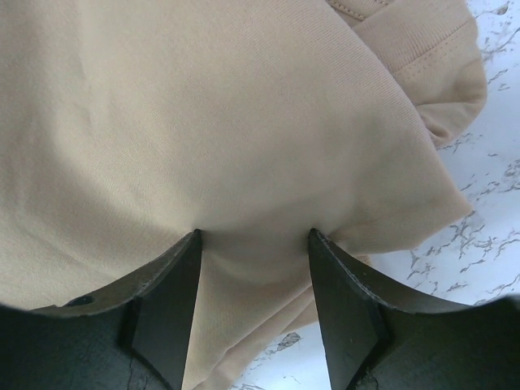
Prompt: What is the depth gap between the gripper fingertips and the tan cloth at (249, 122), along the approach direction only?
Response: 2.2 cm

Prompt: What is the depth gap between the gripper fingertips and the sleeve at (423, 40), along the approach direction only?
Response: 4.2 cm

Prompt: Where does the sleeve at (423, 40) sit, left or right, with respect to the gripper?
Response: right

